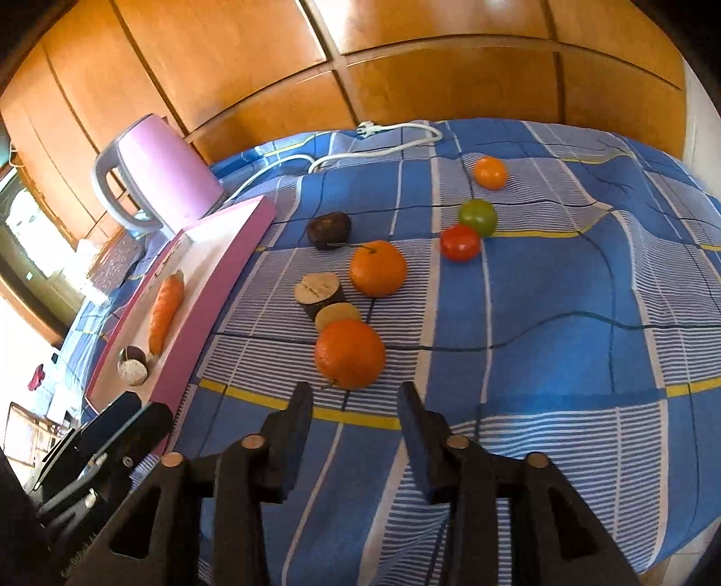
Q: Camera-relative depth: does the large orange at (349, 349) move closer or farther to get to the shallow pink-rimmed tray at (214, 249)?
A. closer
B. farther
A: B.
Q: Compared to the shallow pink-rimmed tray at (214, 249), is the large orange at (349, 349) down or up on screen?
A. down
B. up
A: A.
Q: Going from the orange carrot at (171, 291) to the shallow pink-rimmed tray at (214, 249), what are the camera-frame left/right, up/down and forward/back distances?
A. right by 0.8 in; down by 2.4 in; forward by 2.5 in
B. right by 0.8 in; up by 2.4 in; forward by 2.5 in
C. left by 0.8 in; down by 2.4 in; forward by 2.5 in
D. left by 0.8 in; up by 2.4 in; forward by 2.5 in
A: B.
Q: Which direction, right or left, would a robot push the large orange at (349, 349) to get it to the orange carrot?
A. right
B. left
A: B.
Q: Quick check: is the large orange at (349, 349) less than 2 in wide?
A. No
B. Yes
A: B.
